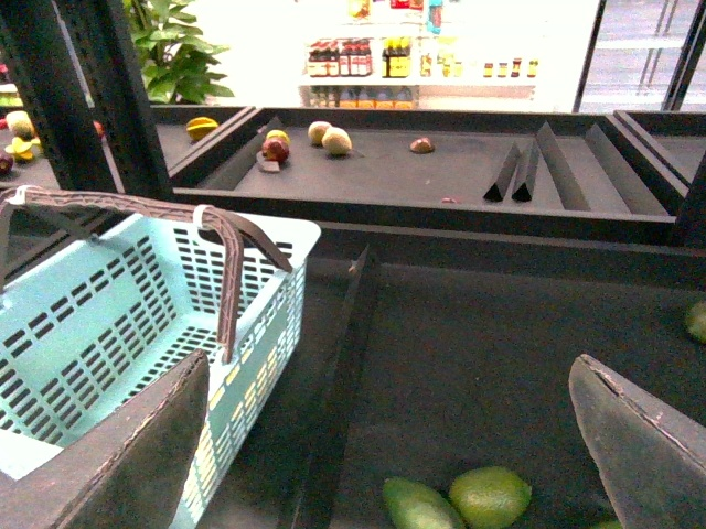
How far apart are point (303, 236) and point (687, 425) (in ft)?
1.62

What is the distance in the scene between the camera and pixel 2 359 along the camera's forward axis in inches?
17.76

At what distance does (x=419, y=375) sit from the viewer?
623 millimetres

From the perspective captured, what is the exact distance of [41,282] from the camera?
1.556ft

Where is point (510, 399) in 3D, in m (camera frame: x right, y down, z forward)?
(0.208, 0.172, 0.579)

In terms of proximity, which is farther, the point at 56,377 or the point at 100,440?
the point at 56,377

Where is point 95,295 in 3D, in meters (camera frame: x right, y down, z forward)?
(-0.318, 0.032, 0.537)

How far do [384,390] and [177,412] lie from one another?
53.9 centimetres

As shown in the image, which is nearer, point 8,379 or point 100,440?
point 100,440

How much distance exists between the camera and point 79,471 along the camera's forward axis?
0.209 feet

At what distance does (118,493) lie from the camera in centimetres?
6.7

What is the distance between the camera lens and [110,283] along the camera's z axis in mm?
558

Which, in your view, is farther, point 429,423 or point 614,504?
point 429,423

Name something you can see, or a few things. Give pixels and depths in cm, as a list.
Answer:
- basket [99,319]: 54.9 cm

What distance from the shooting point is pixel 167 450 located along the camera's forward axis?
80mm

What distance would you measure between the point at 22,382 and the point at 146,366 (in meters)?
0.15

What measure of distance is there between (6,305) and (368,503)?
426 millimetres

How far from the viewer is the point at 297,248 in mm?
525
